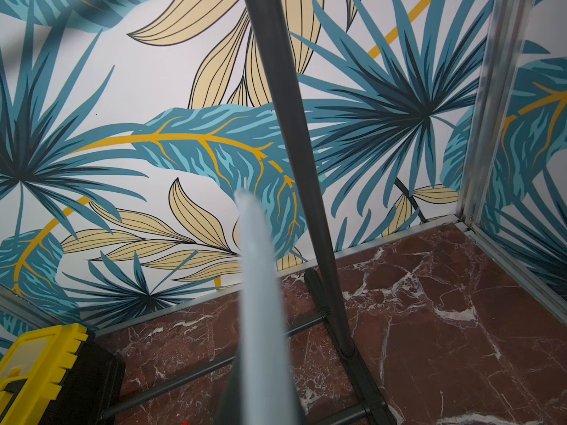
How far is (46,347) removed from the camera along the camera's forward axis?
465mm

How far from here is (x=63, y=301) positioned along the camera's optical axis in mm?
624

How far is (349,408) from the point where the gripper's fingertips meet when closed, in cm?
41.3

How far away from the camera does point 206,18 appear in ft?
1.165

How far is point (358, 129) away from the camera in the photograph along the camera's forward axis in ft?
1.657

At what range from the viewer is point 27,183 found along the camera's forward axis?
42.9 centimetres

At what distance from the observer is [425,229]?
2.187ft

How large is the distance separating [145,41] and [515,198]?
74.6cm

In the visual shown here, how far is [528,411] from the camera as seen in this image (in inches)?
15.37

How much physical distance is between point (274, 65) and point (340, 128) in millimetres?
359

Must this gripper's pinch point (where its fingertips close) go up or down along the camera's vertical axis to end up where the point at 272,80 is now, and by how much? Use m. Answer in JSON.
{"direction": "up", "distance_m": 0.138}

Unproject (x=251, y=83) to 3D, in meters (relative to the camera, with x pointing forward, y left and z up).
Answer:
(0.418, 0.060, 0.214)

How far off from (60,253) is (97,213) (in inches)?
6.53

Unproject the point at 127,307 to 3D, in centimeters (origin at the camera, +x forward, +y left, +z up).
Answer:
(68.2, 47.8, -27.2)

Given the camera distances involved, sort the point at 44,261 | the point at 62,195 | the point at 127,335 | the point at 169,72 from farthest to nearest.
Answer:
1. the point at 127,335
2. the point at 44,261
3. the point at 62,195
4. the point at 169,72

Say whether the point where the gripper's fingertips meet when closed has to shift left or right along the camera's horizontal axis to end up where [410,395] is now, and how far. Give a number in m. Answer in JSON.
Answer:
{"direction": "right", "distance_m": 0.218}

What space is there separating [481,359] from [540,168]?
32.5cm

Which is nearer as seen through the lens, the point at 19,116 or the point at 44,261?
the point at 19,116

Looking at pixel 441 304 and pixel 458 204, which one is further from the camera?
pixel 458 204

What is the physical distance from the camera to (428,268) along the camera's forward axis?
1.888 feet

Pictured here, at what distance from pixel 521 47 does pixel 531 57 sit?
22 mm

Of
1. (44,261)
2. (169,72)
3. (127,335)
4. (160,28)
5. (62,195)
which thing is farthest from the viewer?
(127,335)

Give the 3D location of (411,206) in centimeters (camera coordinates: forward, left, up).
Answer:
(64.7, -31.8, 1.5)

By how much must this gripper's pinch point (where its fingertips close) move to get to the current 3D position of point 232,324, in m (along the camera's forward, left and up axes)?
(0.502, 0.123, -0.214)

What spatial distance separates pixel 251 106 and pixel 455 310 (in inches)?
21.06

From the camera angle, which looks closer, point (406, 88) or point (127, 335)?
point (406, 88)

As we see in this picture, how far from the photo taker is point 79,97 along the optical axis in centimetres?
37.2
